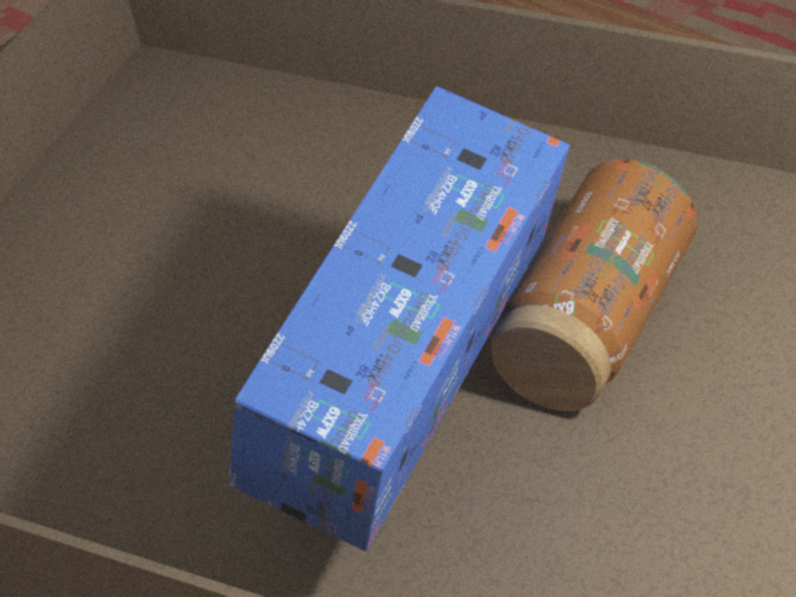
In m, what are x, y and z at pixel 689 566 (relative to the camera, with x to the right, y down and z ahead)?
(0.127, 0.117, 0.911)

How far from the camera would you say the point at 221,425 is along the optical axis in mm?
1014

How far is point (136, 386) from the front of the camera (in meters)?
1.042

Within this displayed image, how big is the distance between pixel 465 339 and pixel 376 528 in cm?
9.0

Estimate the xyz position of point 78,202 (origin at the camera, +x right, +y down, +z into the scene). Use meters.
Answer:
(-0.177, -0.053, 1.156)

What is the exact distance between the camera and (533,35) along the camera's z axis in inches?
43.61

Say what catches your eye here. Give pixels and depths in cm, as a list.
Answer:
- box [394,318]: 88.6 cm

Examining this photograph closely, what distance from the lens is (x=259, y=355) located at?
1.046 meters

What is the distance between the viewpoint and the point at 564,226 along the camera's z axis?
0.999m

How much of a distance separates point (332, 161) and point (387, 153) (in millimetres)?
30

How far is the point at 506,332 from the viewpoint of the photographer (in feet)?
3.156

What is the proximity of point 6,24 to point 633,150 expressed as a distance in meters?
1.557

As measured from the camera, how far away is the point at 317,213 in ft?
3.674

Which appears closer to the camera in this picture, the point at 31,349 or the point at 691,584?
the point at 691,584

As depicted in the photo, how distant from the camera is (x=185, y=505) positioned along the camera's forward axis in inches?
38.54

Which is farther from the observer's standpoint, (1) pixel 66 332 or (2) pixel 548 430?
(1) pixel 66 332

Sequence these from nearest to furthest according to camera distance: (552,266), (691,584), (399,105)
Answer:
(691,584) → (552,266) → (399,105)

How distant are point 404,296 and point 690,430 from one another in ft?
0.541
